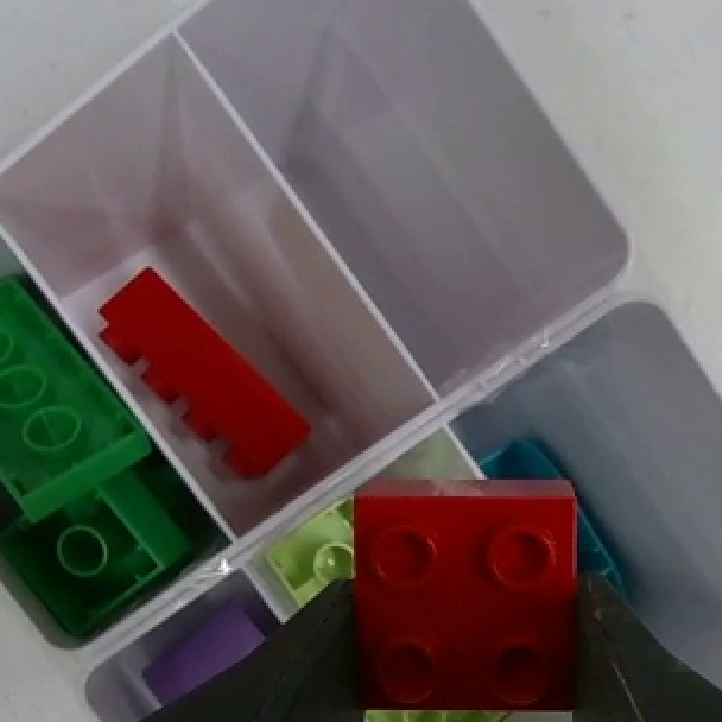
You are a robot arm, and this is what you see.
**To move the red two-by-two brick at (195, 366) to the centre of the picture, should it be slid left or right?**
right

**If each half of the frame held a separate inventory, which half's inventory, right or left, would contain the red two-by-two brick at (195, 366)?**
left

